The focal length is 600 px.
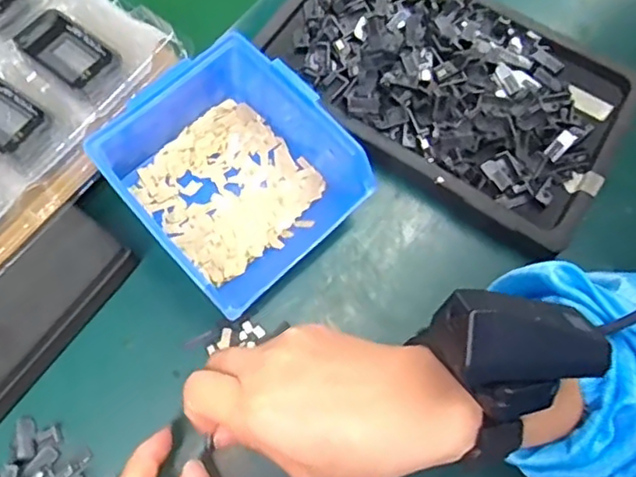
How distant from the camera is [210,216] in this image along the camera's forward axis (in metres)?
0.392

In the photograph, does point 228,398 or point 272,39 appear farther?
point 272,39

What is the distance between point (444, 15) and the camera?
1.416 ft

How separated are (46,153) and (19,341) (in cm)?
10.8

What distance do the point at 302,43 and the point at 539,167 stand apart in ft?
0.596

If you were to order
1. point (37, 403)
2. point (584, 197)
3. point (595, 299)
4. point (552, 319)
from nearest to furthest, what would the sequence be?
point (552, 319), point (595, 299), point (37, 403), point (584, 197)

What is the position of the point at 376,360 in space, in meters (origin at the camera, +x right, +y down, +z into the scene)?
(0.026, 0.056, 0.303)

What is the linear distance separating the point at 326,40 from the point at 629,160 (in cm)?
22.2

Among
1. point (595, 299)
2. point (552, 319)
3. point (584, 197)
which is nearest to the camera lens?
point (552, 319)

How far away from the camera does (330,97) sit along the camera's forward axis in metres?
0.409

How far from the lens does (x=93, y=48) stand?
1.215 feet

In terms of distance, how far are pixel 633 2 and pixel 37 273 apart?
1.548 ft

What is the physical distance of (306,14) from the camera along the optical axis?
43.1cm

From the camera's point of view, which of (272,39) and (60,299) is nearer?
(60,299)

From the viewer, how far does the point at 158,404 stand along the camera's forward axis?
36.5 centimetres

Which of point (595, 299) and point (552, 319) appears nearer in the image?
point (552, 319)

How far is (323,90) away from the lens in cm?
41.3

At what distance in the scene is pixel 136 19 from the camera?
1.235 feet

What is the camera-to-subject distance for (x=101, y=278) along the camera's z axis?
35.2 cm

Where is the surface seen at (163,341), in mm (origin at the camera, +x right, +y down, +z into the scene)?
(-96, 61, 373)

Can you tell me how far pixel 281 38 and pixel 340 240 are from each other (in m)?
0.156

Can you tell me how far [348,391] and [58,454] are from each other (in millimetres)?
177

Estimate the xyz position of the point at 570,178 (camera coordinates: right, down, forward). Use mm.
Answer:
(163, -42, 408)
